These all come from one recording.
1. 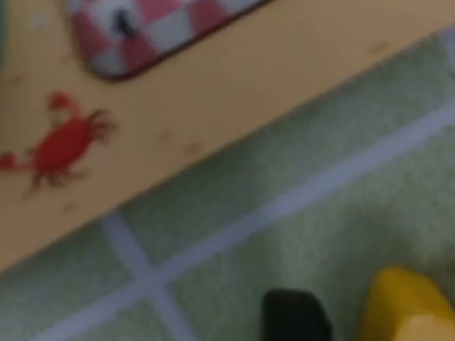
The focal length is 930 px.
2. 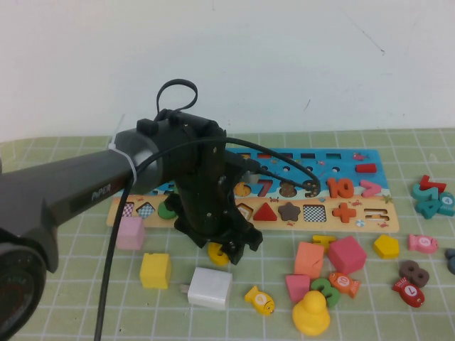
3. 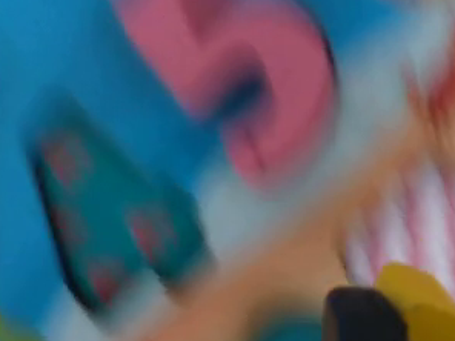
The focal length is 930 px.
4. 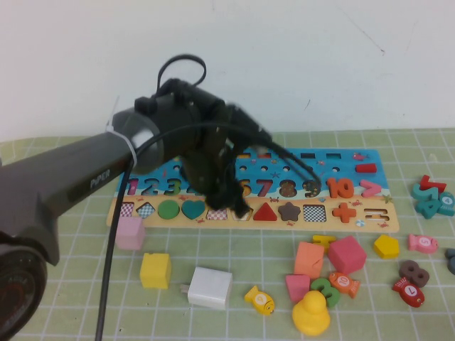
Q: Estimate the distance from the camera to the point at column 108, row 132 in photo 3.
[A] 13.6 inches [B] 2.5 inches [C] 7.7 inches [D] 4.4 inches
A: [C]
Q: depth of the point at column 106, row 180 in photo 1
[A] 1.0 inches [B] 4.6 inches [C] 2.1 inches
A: [B]
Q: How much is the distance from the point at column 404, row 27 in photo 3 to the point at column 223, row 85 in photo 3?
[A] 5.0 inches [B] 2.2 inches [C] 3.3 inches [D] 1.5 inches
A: [D]
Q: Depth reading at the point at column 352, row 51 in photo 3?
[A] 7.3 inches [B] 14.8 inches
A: [A]
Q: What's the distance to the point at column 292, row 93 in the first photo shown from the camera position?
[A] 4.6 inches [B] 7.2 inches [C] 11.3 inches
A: [A]
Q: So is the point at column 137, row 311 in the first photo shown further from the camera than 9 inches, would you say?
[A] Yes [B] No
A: [B]
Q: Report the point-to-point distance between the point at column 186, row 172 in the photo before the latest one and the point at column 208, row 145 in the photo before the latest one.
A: 0.3 inches
